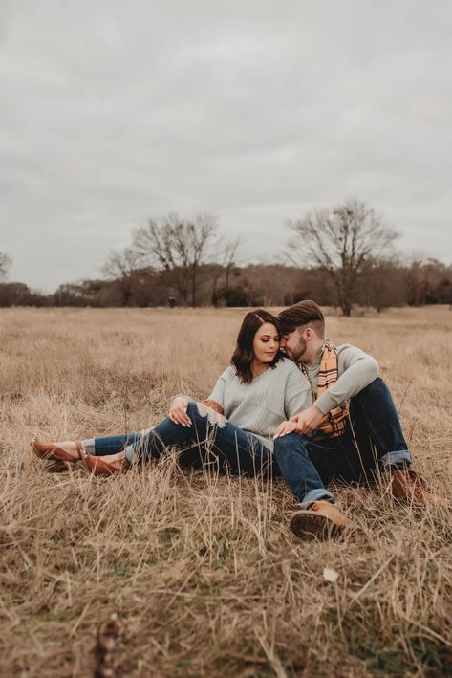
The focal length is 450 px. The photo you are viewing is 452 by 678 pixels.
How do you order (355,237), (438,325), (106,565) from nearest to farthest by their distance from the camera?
(106,565), (438,325), (355,237)

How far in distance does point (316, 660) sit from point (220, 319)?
1548 centimetres

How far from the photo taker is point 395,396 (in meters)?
5.30

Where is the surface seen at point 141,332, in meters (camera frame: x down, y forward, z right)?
(-0.17, 11.35, -2.10)

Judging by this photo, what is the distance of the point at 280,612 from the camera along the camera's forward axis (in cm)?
167

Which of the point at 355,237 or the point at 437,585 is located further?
the point at 355,237

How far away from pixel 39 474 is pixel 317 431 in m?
1.72

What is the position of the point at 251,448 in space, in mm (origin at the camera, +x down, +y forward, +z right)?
(668, 2781, 158)

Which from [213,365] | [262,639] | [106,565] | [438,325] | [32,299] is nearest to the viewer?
[262,639]

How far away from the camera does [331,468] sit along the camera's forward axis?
2.79 meters

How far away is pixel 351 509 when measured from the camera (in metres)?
2.58

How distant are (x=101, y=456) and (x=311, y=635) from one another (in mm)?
1807

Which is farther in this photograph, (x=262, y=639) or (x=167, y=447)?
(x=167, y=447)

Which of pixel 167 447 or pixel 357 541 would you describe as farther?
pixel 167 447

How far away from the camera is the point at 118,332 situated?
37.2 feet

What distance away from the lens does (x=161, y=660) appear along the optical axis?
4.77 feet

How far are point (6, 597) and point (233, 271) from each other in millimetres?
40754

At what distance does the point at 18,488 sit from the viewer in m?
2.47

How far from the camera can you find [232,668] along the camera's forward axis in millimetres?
1444

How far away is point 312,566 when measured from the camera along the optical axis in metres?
1.96

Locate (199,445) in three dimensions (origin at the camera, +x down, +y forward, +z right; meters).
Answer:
(0.67, 2.88, -0.17)

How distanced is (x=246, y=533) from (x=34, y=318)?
14773 mm

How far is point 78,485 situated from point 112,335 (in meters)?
8.34
